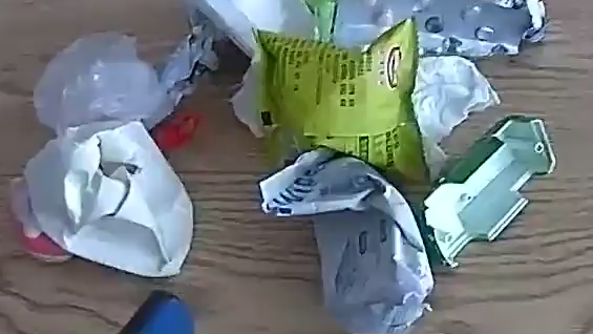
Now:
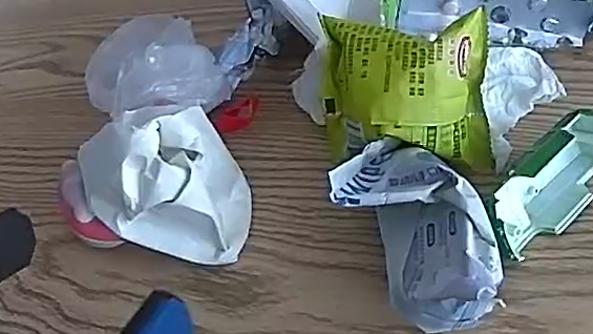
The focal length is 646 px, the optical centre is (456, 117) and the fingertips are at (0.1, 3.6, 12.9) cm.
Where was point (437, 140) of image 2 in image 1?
[369, 150]
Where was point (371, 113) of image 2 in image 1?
[304, 125]
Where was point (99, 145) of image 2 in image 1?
[44, 161]
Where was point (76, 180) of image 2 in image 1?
[23, 196]
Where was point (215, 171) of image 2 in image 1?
[155, 185]
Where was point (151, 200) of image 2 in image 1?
[93, 213]
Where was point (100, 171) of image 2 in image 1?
[45, 187]
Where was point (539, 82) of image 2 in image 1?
[473, 90]
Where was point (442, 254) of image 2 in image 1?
[372, 261]
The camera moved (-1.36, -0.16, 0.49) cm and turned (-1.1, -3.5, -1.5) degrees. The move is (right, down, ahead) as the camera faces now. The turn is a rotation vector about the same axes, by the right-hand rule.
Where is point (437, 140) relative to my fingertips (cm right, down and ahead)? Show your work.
Same point in image 1: (369, 150)
Lens distortion: small
Without the rotation = (369, 150) rotated by (1.1, 3.5, 1.5) degrees = (408, 136)
Parallax in x = 408 - 437 = -29 px
Pixels from centre = 408 - 456 = -48 px
Depth = (focal length × move right - pixels from centre × move ahead) / parallax = (646 × (-1.36) - (-48) × 0.49) / (-29) = (-878.56 - (-23.52)) / (-29) = -855.04 / (-29) = 29.5 cm
Right of the camera = (x - centre x) × depth / focal length = (437 - 456) × 29.5 / 646 = -0.9 cm
Down from the camera = (y - centre y) × depth / focal length = (140 - 117) × 29.5 / 646 = 1.1 cm
Offset = (right, down, depth) - fingertips = (-0.9, 1.1, 29.5) - (0.1, 3.6, 12.9) = (-1.0, -2.5, 16.6) cm
Between the fingers? no
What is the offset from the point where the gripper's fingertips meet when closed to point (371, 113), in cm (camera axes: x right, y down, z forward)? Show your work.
Same point in image 1: (304, 125)
Lens distortion: too large to triangulate
Estimated depth ≈ 28.8 cm
Right of the camera = (x - centre x) × depth / focal length = (371 - 456) × 28.8 / 646 = -3.8 cm
Down from the camera = (y - centre y) × depth / focal length = (113 - 117) × 28.8 / 646 = -0.2 cm
Offset = (right, down, depth) - fingertips = (-3.8, -0.2, 28.8) - (0.1, 3.6, 12.9) = (-3.9, -3.8, 15.9) cm
Between the fingers? no
